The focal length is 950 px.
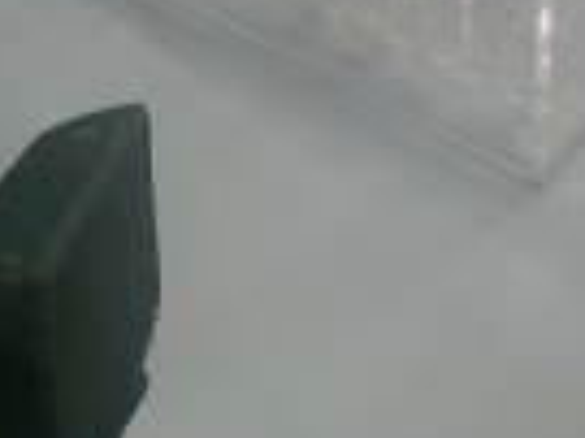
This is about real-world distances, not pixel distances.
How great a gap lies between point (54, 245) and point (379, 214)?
159mm

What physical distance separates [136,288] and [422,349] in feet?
0.39

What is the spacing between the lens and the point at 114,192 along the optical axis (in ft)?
0.29

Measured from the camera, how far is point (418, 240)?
224mm

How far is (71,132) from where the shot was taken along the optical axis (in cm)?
9.7

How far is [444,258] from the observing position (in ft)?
0.72

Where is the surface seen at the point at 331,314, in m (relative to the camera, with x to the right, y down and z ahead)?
(0.009, 0.022, 0.215)

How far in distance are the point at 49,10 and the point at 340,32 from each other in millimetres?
102

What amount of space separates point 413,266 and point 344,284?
0.66 inches

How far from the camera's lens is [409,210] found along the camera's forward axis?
230mm

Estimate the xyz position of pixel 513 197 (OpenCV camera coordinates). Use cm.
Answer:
(5.4, -0.5, 22.8)

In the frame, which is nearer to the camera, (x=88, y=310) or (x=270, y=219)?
(x=88, y=310)

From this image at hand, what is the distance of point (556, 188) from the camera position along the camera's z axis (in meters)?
0.23

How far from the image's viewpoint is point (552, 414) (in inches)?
7.57

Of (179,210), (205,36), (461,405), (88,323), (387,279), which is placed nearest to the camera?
(88,323)

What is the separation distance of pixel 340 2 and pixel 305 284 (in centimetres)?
7.5

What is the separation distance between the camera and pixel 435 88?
0.24 meters

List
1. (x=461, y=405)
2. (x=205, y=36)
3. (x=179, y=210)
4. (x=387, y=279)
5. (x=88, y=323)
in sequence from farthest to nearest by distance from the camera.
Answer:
(x=205, y=36), (x=179, y=210), (x=387, y=279), (x=461, y=405), (x=88, y=323)

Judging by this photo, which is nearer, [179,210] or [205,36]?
[179,210]

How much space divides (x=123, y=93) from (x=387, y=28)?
0.267 ft

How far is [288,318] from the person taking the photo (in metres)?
0.22

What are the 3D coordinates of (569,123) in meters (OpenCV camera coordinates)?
(0.070, -0.024, 0.232)

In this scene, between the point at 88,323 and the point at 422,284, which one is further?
the point at 422,284
